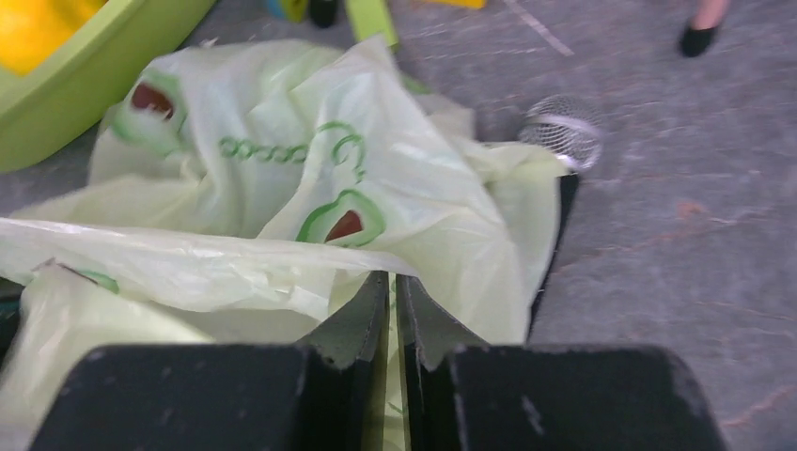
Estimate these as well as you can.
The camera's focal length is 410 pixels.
Prompt: Should the hand be moved left or right to match up with the bag @ [280, 155]?
Response: left

Prompt: what's the forward distance to the bag @ [280, 155] from the fingertips along the gripper's pointing direction
(in cm) Just the number.
Response: 8.7

